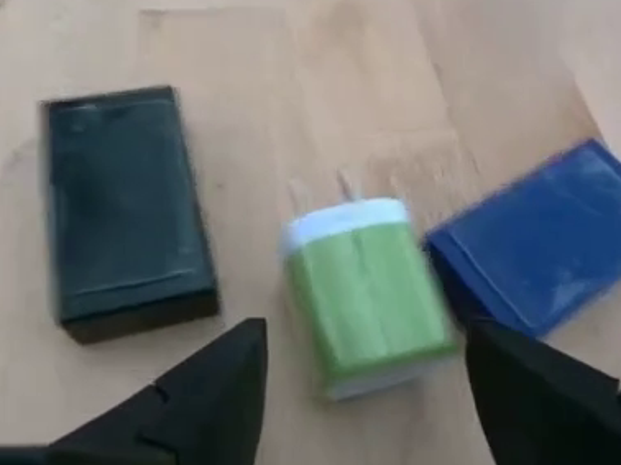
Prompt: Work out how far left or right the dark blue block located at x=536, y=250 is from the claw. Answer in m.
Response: 0.041 meters right

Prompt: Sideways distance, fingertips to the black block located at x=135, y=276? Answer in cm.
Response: 4.9 centimeters left

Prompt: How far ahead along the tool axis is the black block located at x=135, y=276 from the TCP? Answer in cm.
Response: approx. 0.9 centimeters

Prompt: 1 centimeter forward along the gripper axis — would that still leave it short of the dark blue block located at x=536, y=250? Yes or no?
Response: yes

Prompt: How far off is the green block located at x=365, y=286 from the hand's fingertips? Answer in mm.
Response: approx. 11 millimeters

